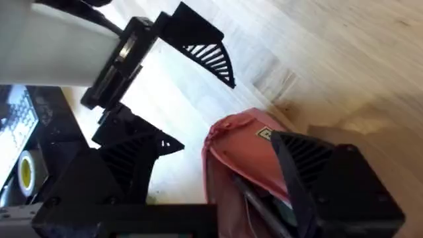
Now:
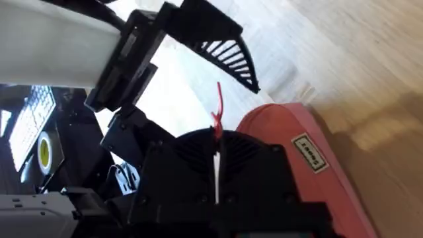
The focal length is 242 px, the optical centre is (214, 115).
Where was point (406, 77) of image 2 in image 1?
[375, 53]
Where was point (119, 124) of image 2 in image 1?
[111, 120]
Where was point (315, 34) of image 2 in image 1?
[291, 24]
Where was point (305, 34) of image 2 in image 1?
[282, 25]
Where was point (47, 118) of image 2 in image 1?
[29, 136]
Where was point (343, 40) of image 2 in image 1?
[316, 27]
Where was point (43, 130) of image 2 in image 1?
[25, 149]
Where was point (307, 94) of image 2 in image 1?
[288, 81]
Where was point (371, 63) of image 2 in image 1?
[343, 44]
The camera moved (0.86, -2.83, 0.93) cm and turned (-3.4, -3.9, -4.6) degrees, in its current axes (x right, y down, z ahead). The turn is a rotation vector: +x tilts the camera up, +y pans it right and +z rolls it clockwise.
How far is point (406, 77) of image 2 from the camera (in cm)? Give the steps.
Match in image 1: (375, 53)
Lens distortion: small
With the camera's turn undone = (375, 53) rotated by (3.4, 3.9, 4.6) degrees = (408, 49)
Parallax in y = 49 - 77 = -28 px
Pixels from centre = 49 - 115 = -66 px
Depth = (focal length * move down - pixels from centre * move ahead) / parallax = (242 * (-2.83) - (-66) * 0.93) / (-28) = (-684.86 - (-61.38)) / (-28) = -623.48 / (-28) = 22.3 cm
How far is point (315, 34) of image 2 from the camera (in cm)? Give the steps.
Match in image 1: (291, 24)
Lens distortion: small
With the camera's turn undone = (291, 24) rotated by (3.4, 3.9, 4.6) degrees = (320, 12)
Parallax in y = 12 - 34 = -22 px
Pixels from centre = 12 - 115 = -103 px
Depth = (focal length * move down - pixels from centre * move ahead) / parallax = (242 * (-2.83) - (-103) * 0.93) / (-22) = (-684.86 - (-95.79)) / (-22) = -589.07 / (-22) = 26.8 cm
